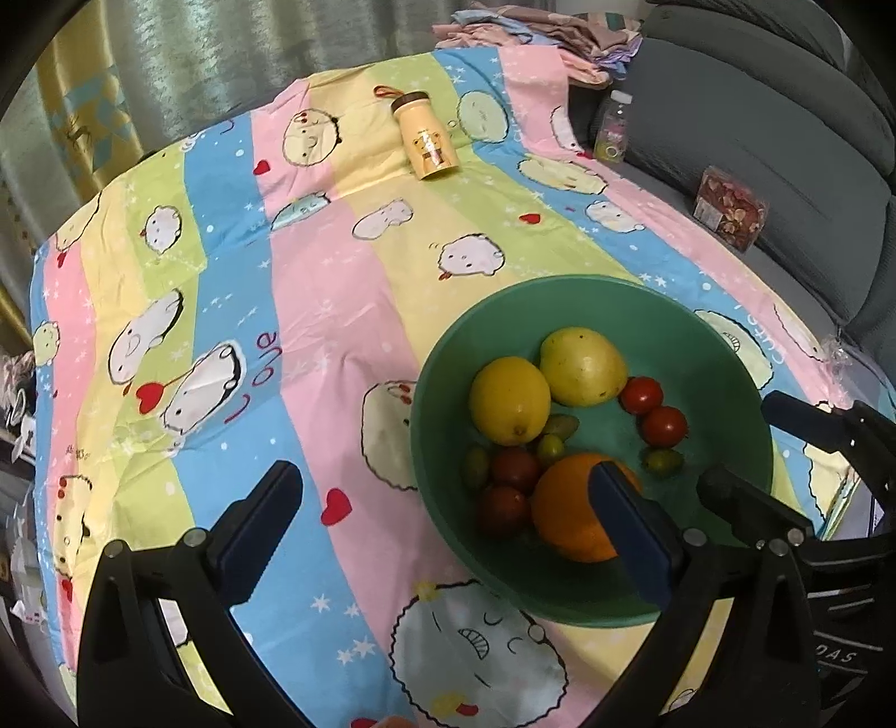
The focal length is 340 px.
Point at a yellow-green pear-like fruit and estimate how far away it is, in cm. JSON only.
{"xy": [583, 365], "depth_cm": 21.1}
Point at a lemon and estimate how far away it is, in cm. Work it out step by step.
Position in the image: (508, 399)
Opposite edges: (509, 356), (509, 446)
Size in pixels = 446 − 356 = 90 px
Physical size ≈ 5.6 cm
Depth = focal length × physical size / size in pixels = 340 × 5.6 / 90 = 21.2 cm
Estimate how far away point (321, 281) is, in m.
0.34
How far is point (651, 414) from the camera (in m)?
0.21
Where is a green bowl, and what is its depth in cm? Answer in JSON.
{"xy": [691, 364], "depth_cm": 20.0}
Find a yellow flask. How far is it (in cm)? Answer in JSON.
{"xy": [423, 135], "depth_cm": 41.6}
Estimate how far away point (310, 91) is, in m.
0.36
